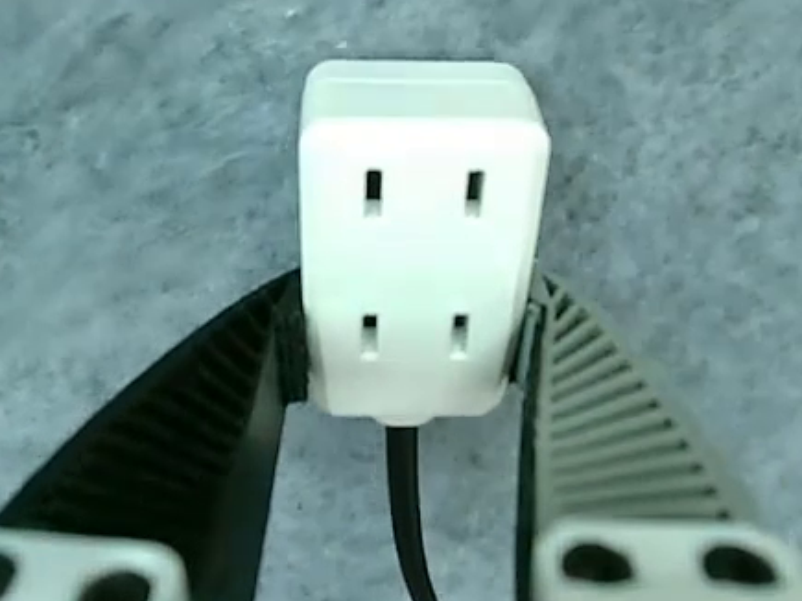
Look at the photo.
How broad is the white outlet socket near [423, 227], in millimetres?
31mm

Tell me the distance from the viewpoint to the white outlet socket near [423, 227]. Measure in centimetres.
10.8cm

